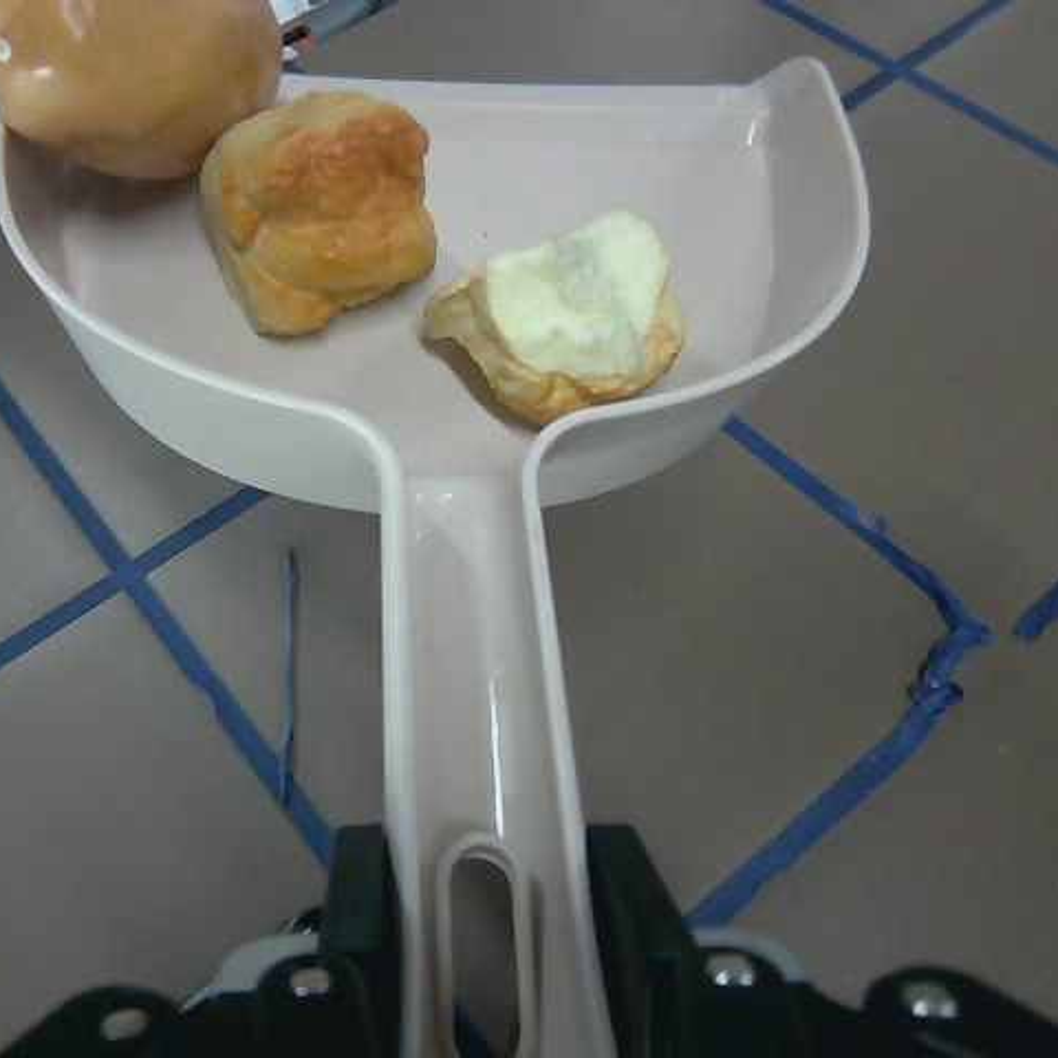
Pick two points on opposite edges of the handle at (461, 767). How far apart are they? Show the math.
Real span ~ 2.6 cm
Endpoints: (387, 774), (571, 759)
Apparent span = sqrt((571 - 387)**2 + (774 - 759)**2) = 185 px
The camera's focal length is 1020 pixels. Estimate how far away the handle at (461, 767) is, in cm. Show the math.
Depth = focal length * real span / apparent span = 1020 * 2.6 / 185 = 14.3 cm
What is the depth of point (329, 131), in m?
0.209
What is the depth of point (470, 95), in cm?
27.2
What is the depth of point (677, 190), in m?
0.260
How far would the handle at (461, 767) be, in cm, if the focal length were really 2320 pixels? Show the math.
Depth = focal length * real span / apparent span = 2320 * 2.6 / 185 = 32.6 cm
